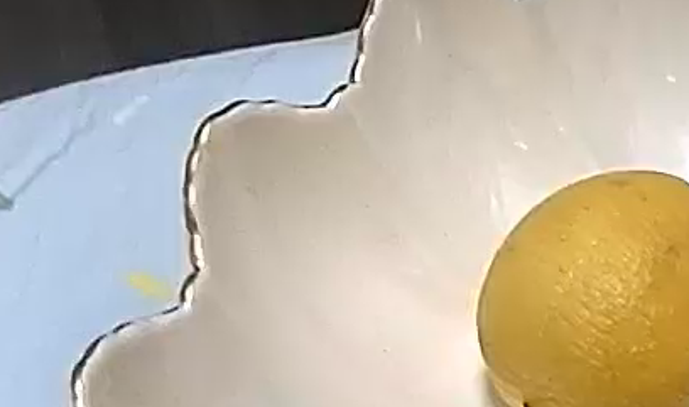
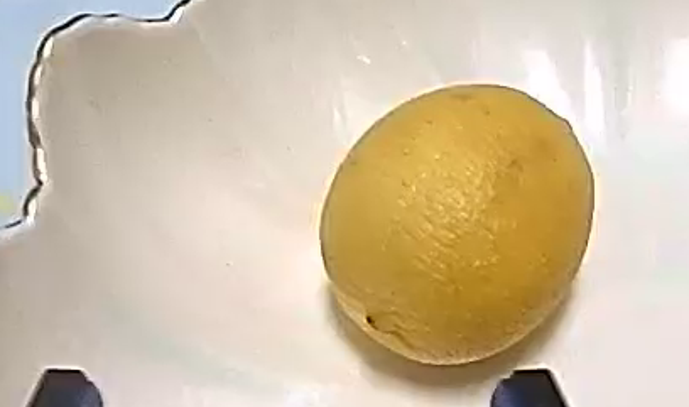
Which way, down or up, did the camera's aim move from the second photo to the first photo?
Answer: Up
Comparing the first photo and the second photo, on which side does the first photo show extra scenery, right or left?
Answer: Left
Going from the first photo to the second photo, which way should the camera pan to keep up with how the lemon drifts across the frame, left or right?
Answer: Left
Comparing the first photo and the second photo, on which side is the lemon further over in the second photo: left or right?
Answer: Left
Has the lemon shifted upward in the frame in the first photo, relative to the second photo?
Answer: No
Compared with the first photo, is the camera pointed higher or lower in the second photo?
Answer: Lower
